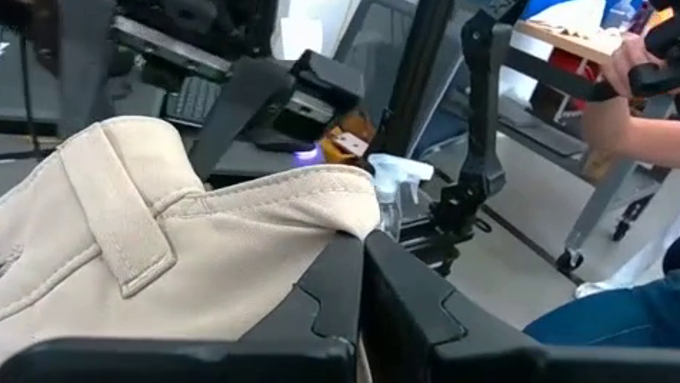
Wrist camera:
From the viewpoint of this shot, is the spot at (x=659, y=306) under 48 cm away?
no
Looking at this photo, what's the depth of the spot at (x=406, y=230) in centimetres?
88.1 cm
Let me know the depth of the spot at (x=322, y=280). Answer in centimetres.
7.9 cm
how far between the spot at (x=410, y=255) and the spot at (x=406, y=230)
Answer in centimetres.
79.8 cm
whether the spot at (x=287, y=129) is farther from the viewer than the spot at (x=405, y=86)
no
